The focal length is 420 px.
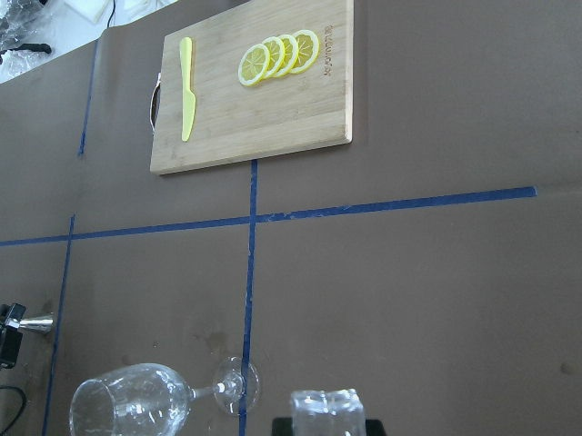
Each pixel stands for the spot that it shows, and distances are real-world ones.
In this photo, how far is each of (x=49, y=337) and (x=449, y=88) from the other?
740mm

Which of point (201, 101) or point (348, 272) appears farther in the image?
point (201, 101)

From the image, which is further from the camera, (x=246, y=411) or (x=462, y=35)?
(x=246, y=411)

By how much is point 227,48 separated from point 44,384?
2.078 ft

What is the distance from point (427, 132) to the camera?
1.499 feet

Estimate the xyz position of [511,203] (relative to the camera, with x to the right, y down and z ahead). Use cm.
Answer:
(21.0, -1.2, 40.2)

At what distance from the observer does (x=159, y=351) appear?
593 millimetres

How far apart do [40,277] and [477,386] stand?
75.1 cm

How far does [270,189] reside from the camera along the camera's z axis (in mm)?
550

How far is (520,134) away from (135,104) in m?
0.603

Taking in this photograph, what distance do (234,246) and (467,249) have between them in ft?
0.955

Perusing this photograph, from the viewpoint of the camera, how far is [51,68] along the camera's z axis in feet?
2.995

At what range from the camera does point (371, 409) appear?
43.1cm

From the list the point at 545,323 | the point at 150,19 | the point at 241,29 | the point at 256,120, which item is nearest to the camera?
the point at 545,323

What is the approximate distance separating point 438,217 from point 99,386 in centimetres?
35.5

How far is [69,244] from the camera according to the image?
753 mm

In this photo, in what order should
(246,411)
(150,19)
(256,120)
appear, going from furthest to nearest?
(150,19) > (256,120) > (246,411)

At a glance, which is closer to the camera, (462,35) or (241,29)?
(462,35)

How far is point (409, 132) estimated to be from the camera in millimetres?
467

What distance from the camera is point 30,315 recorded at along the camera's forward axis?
2.532 ft

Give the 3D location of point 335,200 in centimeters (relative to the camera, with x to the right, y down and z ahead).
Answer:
(5.1, -1.9, 49.8)

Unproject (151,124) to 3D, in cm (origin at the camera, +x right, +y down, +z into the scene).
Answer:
(-23.3, -15.2, 69.6)

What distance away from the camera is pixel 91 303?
0.690 m
